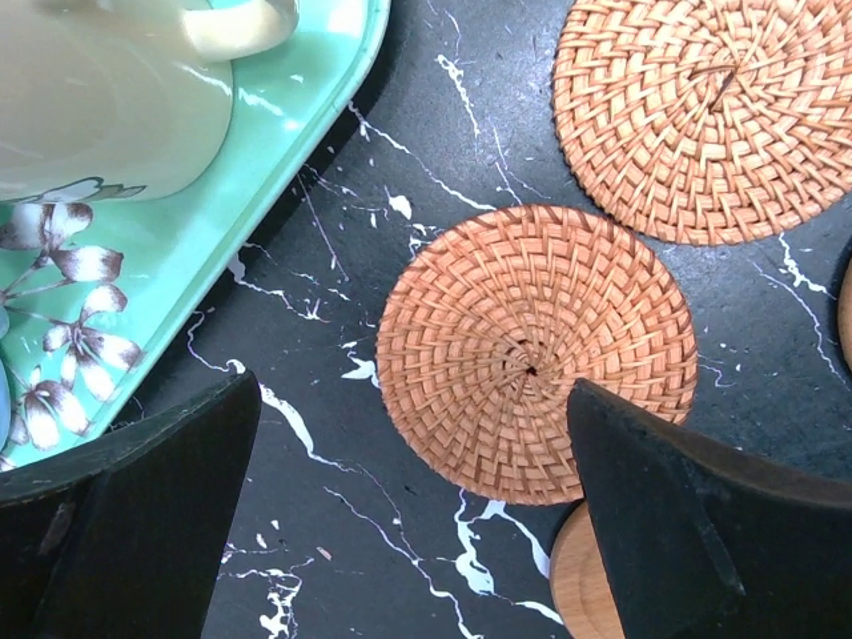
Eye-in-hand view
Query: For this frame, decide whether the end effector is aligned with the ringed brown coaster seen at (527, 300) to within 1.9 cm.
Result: no
